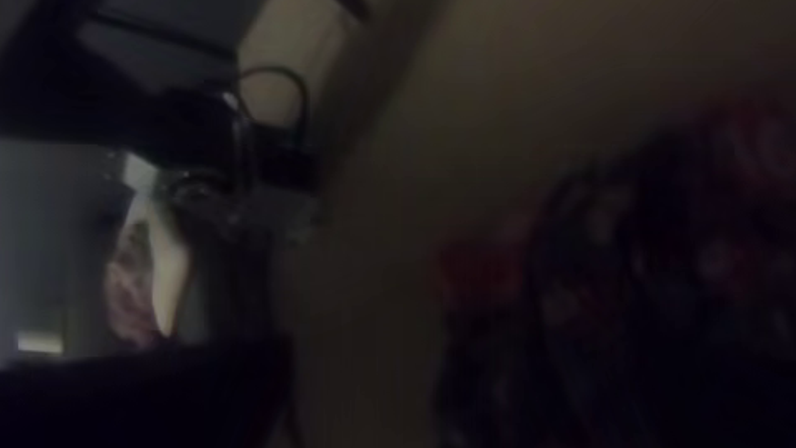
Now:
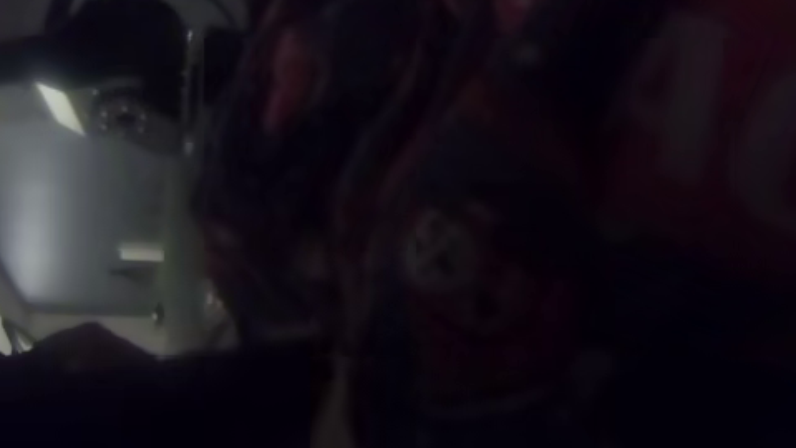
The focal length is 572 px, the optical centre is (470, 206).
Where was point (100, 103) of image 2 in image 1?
[182, 183]
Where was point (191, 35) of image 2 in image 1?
[238, 126]
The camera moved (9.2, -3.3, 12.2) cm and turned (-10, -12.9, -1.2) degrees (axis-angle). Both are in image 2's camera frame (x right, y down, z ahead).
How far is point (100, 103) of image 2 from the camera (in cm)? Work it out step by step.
Same point in image 1: (182, 183)
Lens distortion: too large to triangulate
Depth ≈ 28.3 cm
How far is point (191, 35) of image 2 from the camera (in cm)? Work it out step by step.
Same point in image 1: (238, 126)
Lens distortion: too large to triangulate
Depth ≈ 32.1 cm
